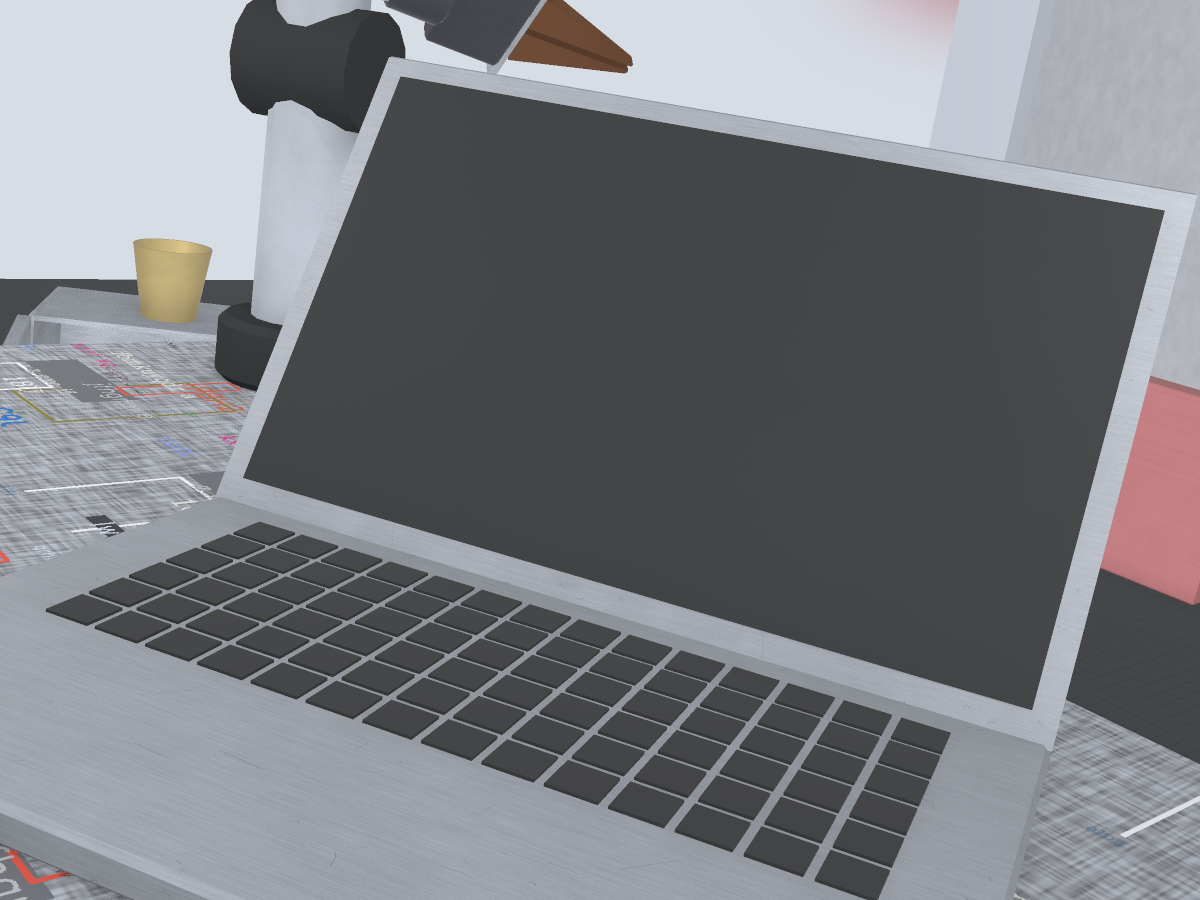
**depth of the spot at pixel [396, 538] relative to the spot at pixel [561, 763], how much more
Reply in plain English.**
by 14.1 cm

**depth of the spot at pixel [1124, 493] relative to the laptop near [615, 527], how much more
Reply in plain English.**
by 307.9 cm

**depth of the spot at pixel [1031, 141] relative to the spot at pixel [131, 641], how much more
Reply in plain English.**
by 445.6 cm

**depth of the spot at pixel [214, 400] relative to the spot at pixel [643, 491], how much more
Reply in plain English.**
by 21.7 cm

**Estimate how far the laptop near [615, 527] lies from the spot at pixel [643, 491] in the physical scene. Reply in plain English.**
Around 1.6 cm.

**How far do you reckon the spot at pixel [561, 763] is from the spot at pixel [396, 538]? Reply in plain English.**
Roughly 16.4 cm in a straight line.

